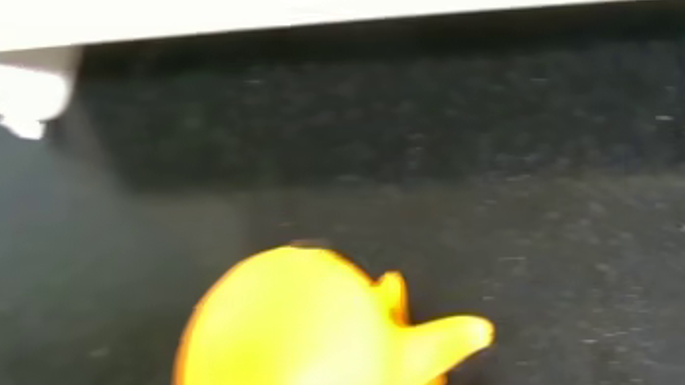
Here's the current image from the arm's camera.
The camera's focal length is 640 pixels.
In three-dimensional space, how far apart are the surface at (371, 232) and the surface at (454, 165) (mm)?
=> That's roughly 55 mm.
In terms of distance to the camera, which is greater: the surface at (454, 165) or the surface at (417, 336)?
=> The surface at (454, 165) is deeper.
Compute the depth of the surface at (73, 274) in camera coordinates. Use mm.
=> Its depth is about 359 mm.
